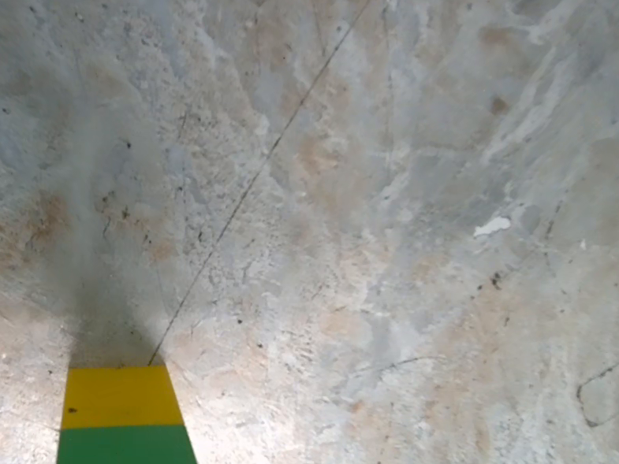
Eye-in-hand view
I'd like the distance from the camera to pixel (139,179). Reply in plain English.
=> Somewhere near 0.151 m.
What's the distance to pixel (415,221) from the camera position? Reply in plain English.
=> Around 0.184 m.
From the camera, how far is pixel (164,75)? Reply in plain English.
=> Depth: 0.150 m.
